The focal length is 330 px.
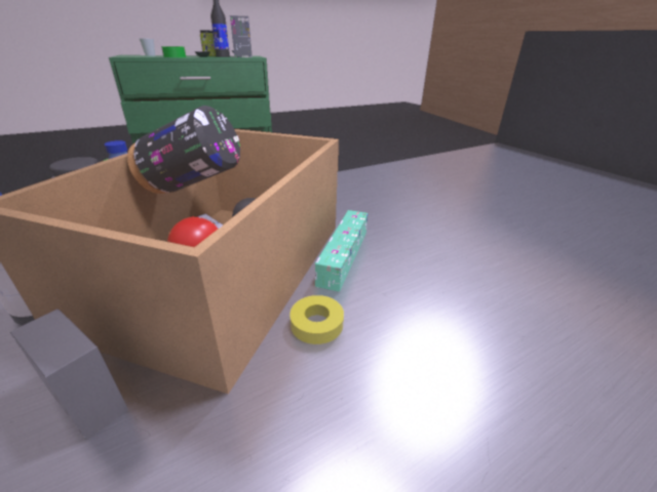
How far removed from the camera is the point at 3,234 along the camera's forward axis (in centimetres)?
32.6

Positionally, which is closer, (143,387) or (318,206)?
(143,387)

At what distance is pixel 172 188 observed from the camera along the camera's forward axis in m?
0.476

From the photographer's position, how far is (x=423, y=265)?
0.548m

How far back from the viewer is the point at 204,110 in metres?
0.426

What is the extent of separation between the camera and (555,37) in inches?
39.18

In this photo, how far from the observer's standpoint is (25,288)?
0.368 meters

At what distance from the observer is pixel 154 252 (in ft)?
0.883

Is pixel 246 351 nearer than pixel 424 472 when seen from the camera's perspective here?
No

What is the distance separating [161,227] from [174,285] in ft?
1.031

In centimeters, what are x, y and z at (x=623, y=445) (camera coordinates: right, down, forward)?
(27.1, 18.3, 30.7)

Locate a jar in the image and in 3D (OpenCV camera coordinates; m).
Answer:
[185,152], at (-0.181, -0.119, 0.423)

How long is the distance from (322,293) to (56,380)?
0.304 meters

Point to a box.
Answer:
(341,251)

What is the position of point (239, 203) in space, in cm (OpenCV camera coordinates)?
(-15.7, -7.5, 59.1)

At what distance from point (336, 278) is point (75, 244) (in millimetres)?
300

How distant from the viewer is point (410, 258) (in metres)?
0.566

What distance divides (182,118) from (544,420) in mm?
529

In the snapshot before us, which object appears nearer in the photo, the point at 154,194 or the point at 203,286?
the point at 203,286
